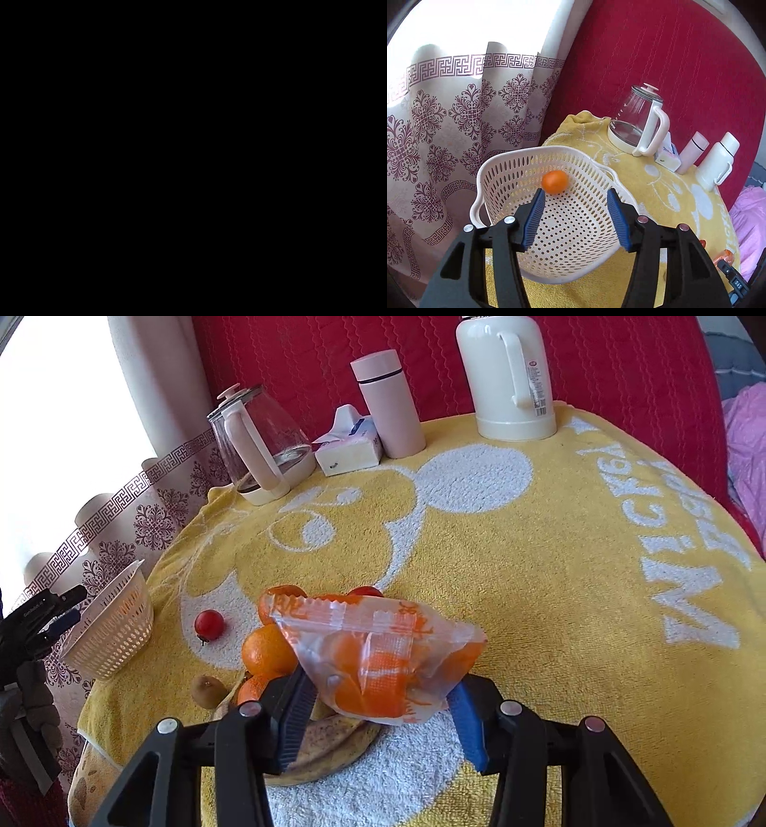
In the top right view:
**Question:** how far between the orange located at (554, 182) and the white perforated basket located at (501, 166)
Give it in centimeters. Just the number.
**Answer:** 8.3

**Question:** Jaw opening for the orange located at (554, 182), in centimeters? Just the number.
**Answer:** 4.5

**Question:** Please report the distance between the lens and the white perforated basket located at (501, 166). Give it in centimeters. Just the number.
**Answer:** 16.7

